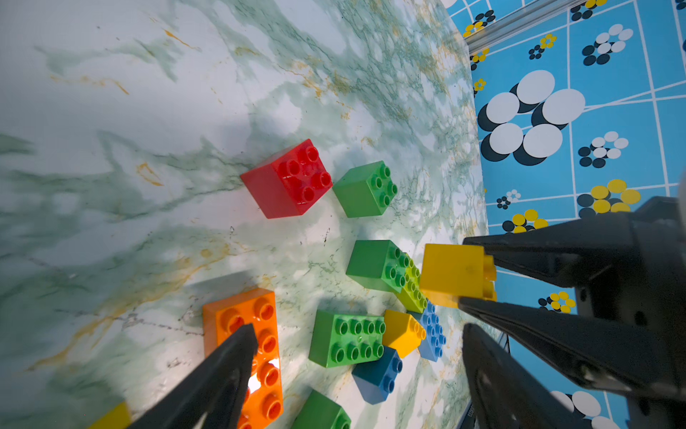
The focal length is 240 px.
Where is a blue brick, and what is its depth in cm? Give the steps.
Location: (375, 374)
Endpoints: (359, 390), (401, 361)
Size in pixels = √((401 − 359)² + (390 − 361)²) = 51 px
Physical size ≈ 4.2 cm
Distance = focal length × physical size / size in pixels = 240 × 4.2 / 51 = 19.8 cm
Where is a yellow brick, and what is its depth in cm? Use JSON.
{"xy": [403, 335], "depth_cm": 22.5}
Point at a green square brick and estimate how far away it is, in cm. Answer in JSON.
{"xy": [322, 414], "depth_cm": 15.7}
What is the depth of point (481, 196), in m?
0.58
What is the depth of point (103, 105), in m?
0.11
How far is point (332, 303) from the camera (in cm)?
19.6
